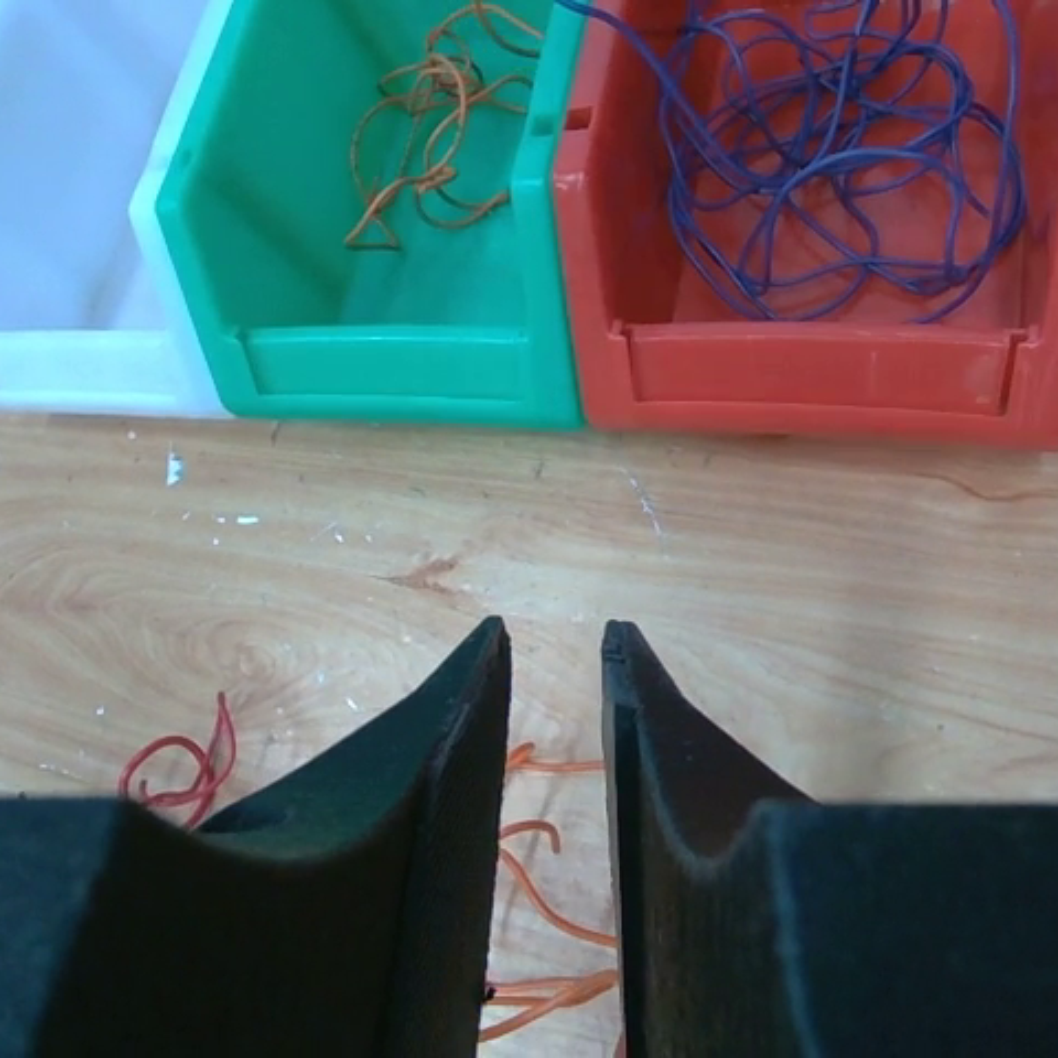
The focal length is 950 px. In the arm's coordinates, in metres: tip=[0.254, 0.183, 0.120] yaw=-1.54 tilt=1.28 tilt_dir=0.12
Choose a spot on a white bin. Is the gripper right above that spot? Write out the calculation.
White bin: at (65, 362)
Where the gripper would land: (708, 756)
Gap right in the image ≈ -0.202 m
Gap up in the image ≈ 0.132 m
Image right, in the arm's axes = (cos(yaw), sin(yaw)) = (cos(-1.54), sin(-1.54)) = (0.031, -1.000)
Image up, in the arm's axes = (-sin(yaw), cos(yaw)) = (1.000, 0.031)
Move = gap right × image right + gap up × image up = -0.202 × (0.031, -1.000) + 0.132 × (1.000, 0.031) = (0.126, 0.206) m
Goal = tip + move = (0.254, 0.183) + (0.126, 0.206) = (0.380, 0.389) m
Distance to move = √(0.126² + 0.206²) = 0.241 m
Lined up (within 0.02 m)? 0.241 ≥ 0.02, so no
